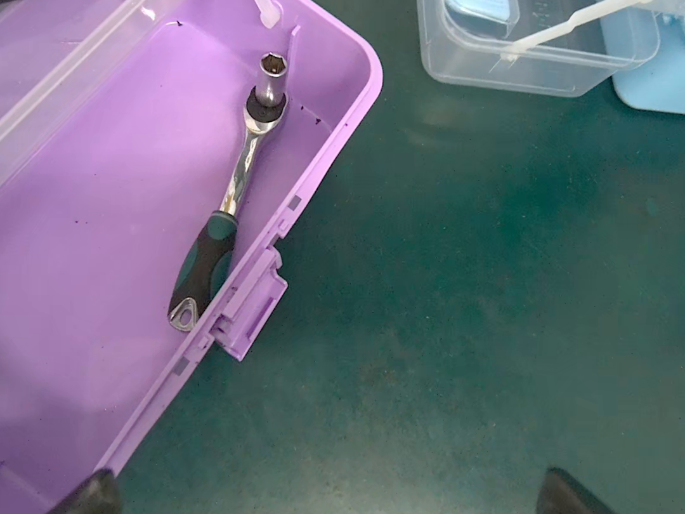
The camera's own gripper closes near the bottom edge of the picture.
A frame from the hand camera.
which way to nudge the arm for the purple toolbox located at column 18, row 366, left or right Left
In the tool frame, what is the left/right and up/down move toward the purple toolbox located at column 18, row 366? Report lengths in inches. Left: 6.2 inches, then down: 2.1 inches
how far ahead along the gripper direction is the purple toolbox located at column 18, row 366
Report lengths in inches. 4.3 inches
